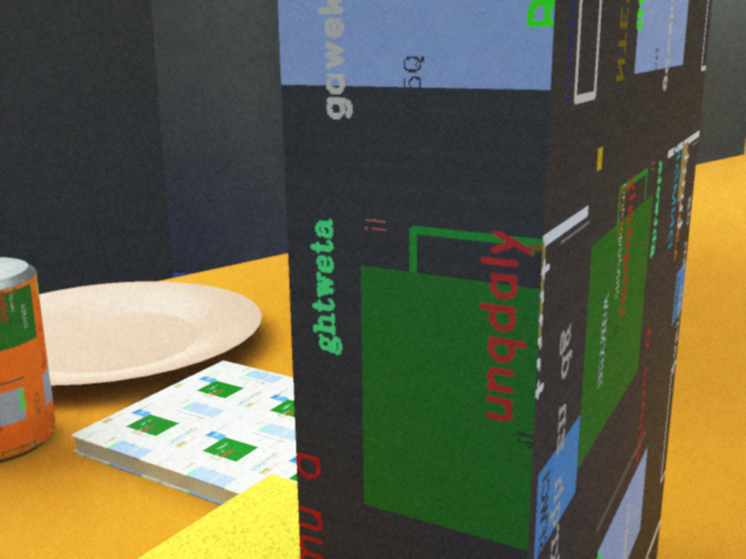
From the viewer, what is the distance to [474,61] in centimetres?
15.9

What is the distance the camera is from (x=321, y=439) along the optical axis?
0.201 m

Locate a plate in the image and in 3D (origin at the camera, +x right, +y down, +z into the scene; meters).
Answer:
(140,328), at (-0.198, 0.042, 0.705)

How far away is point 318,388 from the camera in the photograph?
0.649 feet

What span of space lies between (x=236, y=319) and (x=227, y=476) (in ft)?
0.859

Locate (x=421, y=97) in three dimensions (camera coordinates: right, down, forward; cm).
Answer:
(1.0, -3.7, 16.6)

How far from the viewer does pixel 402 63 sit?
16.6 cm

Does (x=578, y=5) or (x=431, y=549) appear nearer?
(x=578, y=5)

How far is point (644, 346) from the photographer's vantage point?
285 millimetres

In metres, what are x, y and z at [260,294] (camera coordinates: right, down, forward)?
(-0.110, 0.015, 0.808)

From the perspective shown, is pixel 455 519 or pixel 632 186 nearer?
pixel 455 519

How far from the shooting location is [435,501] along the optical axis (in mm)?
190

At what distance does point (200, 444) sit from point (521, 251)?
1.183 feet

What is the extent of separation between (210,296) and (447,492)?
1.944 feet

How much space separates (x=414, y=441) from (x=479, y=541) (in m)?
0.027

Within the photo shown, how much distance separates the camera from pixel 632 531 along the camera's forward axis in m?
0.315

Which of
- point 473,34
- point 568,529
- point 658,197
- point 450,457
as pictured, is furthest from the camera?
point 658,197

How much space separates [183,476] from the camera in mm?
455
